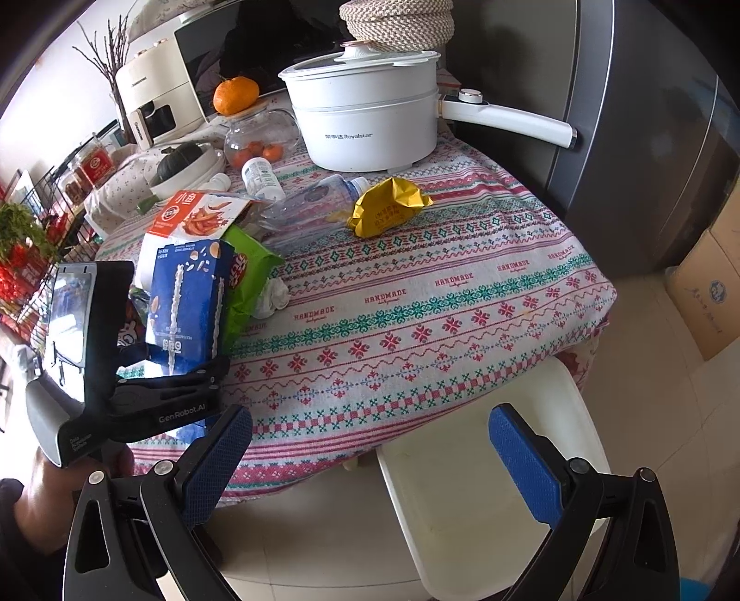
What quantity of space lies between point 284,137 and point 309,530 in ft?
2.360

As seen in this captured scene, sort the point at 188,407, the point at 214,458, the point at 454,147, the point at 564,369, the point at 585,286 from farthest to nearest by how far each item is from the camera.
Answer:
the point at 454,147
the point at 564,369
the point at 585,286
the point at 188,407
the point at 214,458

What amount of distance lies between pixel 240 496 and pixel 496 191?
47.2cm

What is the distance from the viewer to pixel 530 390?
1.028 ft

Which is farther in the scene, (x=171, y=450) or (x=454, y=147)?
(x=454, y=147)

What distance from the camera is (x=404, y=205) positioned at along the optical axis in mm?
275

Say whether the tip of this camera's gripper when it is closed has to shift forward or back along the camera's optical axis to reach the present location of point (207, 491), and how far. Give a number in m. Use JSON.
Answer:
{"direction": "back", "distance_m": 0.058}

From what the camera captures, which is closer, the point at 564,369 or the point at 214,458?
the point at 214,458

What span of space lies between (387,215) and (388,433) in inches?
8.51

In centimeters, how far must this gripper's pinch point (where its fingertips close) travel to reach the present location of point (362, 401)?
9.9

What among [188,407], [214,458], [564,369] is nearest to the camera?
[214,458]

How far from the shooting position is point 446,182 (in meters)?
0.355

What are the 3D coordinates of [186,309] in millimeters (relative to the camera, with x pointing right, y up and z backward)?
(-159, 14, -206)

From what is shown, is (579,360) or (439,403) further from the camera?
(579,360)

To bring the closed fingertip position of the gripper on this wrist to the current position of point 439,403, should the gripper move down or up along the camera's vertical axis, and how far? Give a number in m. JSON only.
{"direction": "down", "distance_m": 0.025}

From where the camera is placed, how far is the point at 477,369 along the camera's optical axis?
0.222 m

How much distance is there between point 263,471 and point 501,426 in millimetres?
196

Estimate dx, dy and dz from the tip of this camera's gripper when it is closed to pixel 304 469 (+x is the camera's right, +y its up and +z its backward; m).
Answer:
(-0.056, -0.080, -0.076)

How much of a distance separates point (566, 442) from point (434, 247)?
28.1cm

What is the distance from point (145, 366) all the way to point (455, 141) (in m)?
0.574

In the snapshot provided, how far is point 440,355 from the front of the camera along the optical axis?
0.771 ft

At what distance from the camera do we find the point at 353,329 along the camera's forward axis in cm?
25.9

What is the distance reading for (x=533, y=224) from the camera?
0.294 meters

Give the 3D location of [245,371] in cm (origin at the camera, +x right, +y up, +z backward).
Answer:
(-11.9, -4.4, -24.8)

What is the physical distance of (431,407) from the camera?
214mm

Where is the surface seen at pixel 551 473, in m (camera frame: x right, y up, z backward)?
(0.053, -0.043, -0.063)

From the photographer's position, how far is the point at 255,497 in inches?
8.63
